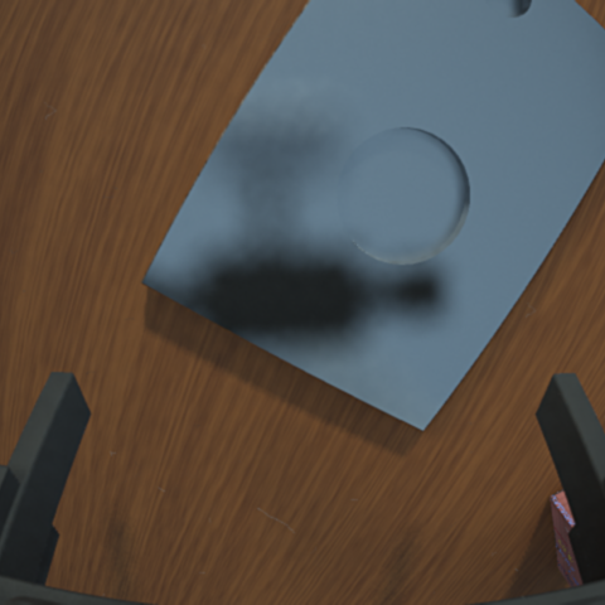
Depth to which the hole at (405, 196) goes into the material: 0.4 cm
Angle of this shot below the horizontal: 72°
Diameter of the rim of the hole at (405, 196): 3.5 cm
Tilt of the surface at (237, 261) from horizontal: 0°
